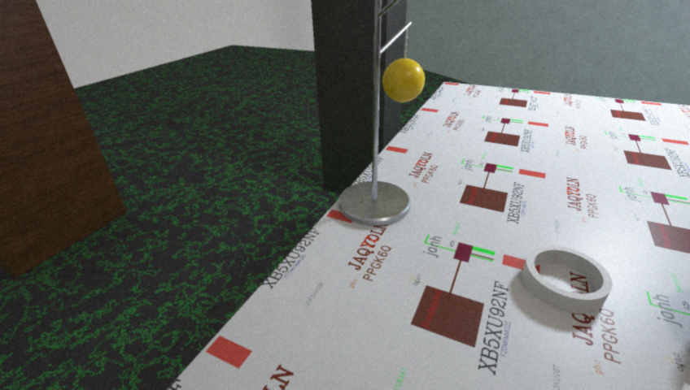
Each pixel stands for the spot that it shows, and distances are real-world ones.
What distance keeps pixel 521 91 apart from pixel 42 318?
1.819 m

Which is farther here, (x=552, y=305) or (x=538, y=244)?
(x=538, y=244)

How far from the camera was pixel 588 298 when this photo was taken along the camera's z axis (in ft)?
1.357

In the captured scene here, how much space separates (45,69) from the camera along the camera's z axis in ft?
4.663

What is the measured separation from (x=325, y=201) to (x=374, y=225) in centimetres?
134.3

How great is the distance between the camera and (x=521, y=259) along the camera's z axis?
1.653 ft

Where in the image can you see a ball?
(403, 80)

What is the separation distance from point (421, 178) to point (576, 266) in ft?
0.978

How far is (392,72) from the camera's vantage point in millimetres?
557

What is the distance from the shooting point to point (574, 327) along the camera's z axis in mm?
410

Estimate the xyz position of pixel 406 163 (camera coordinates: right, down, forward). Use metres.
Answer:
(0.127, -0.065, 0.750)

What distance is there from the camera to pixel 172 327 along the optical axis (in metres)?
1.264

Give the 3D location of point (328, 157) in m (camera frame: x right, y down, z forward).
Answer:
(-0.086, -0.194, 1.870)

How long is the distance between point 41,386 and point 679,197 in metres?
1.667

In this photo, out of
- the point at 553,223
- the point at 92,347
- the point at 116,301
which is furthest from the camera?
the point at 116,301

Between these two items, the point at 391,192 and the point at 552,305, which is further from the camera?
the point at 391,192

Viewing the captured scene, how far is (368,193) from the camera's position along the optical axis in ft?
2.072

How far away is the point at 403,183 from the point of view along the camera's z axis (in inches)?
26.98
